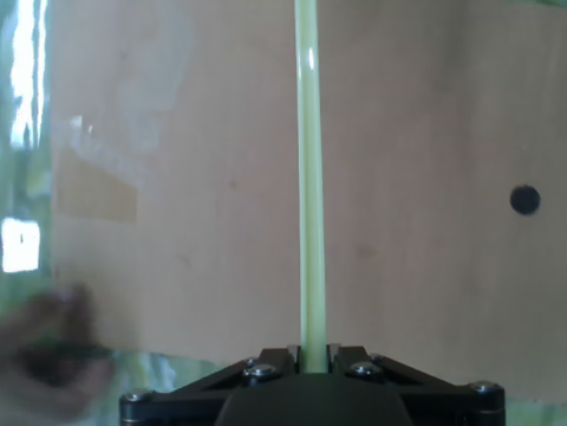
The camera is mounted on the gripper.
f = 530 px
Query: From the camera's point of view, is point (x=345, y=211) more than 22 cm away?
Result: yes
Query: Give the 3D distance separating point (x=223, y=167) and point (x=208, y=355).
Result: About 15.3 cm apart.
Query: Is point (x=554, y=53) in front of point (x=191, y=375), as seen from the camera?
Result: yes
